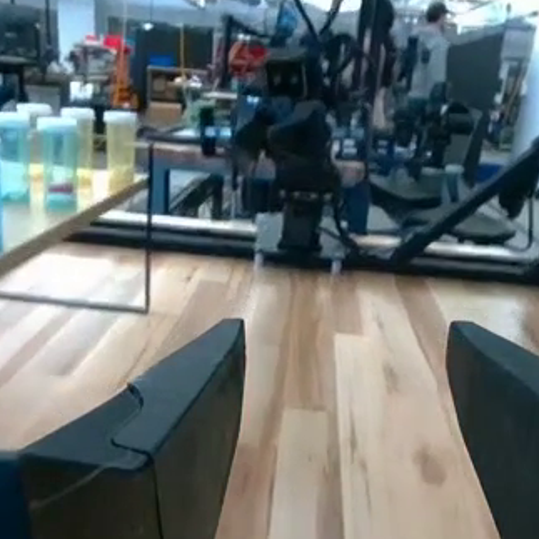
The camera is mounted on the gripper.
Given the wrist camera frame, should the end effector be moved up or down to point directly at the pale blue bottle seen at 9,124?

up

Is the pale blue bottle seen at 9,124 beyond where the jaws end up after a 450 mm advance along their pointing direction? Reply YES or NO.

NO

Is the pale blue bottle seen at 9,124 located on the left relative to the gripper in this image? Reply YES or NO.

YES

